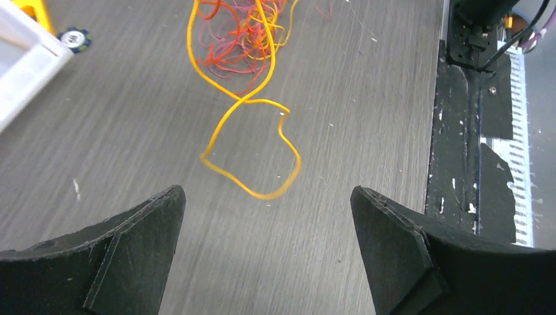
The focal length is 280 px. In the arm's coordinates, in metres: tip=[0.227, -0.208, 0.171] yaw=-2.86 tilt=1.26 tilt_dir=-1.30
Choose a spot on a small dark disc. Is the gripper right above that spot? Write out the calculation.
Small dark disc: at (74, 39)
Going straight down, the gripper lands at: (264, 233)
Gap right in the picture ≈ -0.247 m
Gap up in the picture ≈ 0.234 m
Picture right, in the arm's axes = (cos(yaw), sin(yaw)) = (cos(-2.86), sin(-2.86)) = (-0.961, -0.278)
Picture up, in the arm's axes = (-sin(yaw), cos(yaw)) = (0.278, -0.961)
Move = gap right × picture right + gap up × picture up = -0.247 × (-0.961, -0.278) + 0.234 × (0.278, -0.961) = (0.302, -0.156) m
New position = tip + move = (0.227, -0.208) + (0.302, -0.156) = (0.529, -0.364) m
Distance to move = √(0.302² + (-0.156)²) = 0.340 m
Lined up (within 0.02 m)? 0.340 ≥ 0.02, so no
